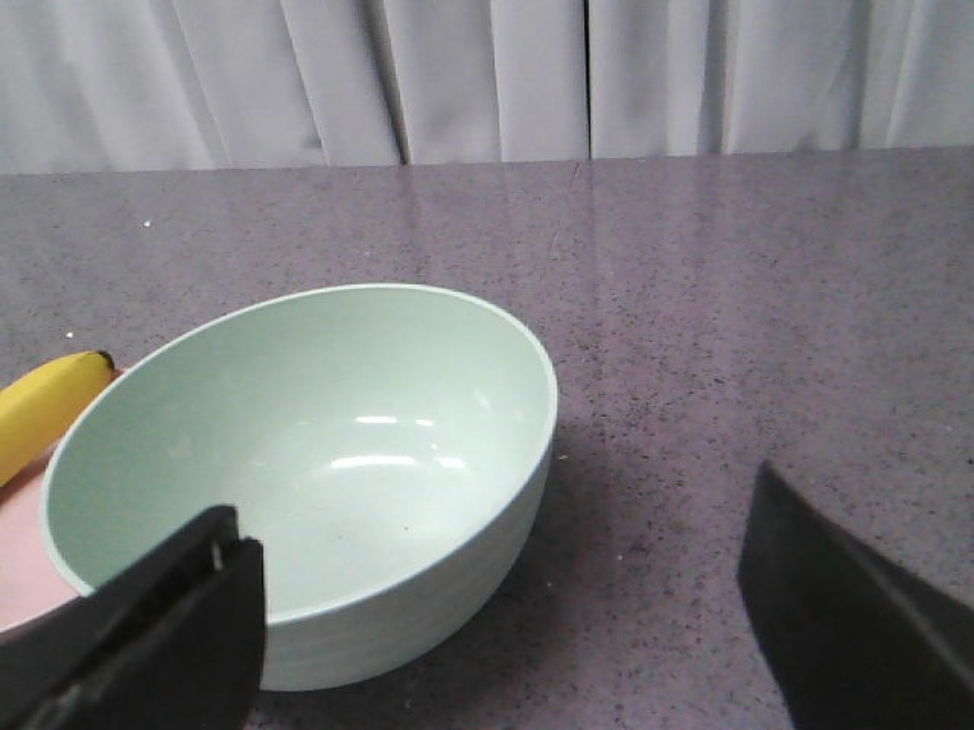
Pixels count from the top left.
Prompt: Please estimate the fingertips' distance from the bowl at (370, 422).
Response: Close to 28.5cm.

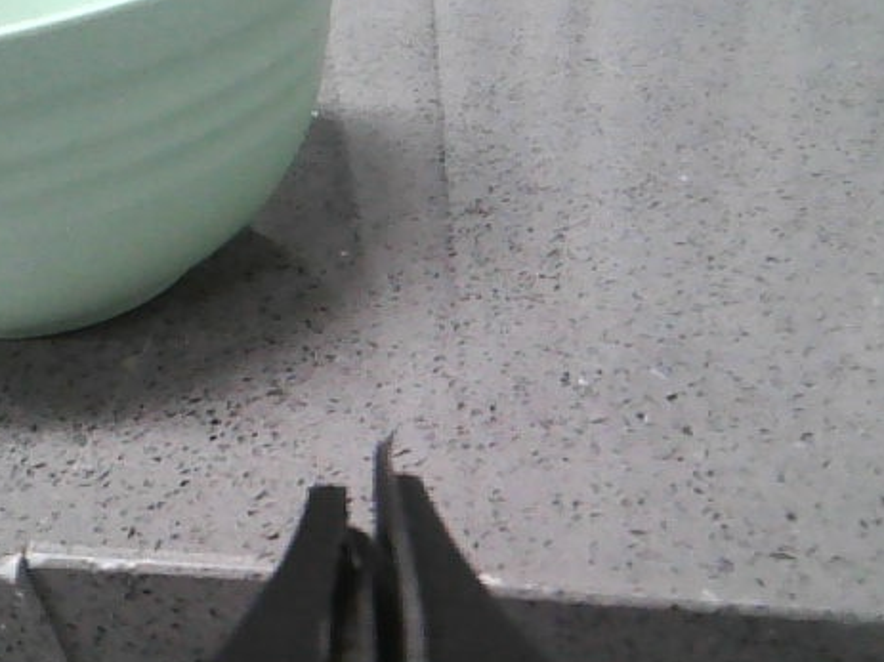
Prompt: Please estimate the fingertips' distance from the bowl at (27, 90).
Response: Close to 11.3cm.

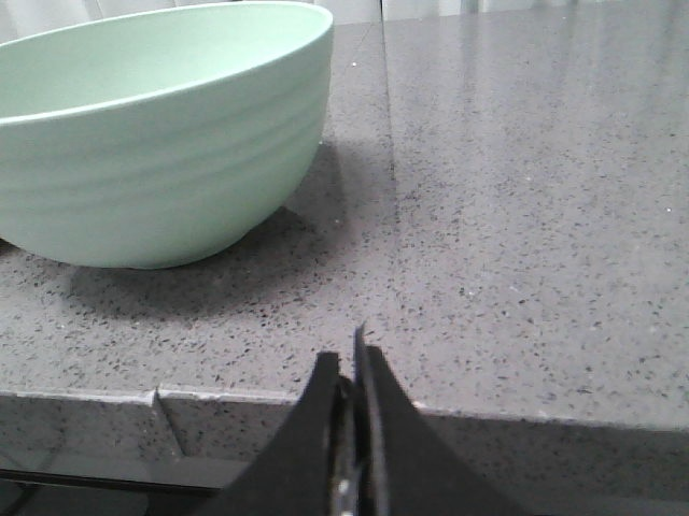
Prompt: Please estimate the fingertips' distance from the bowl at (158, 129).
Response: Close to 11.3cm.

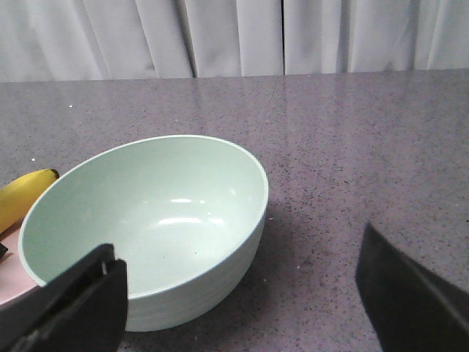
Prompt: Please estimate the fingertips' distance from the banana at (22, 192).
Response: Close to 39.9cm.

